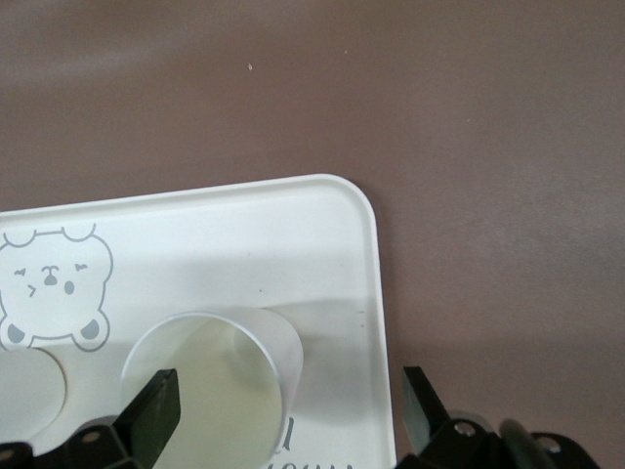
* **depth of the spot at pixel (x=91, y=318):** 0.266 meters
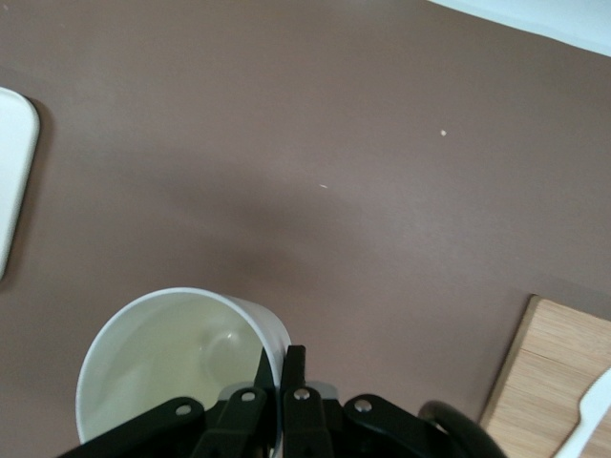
* **depth of the spot at pixel (x=513, y=106):** 0.350 meters
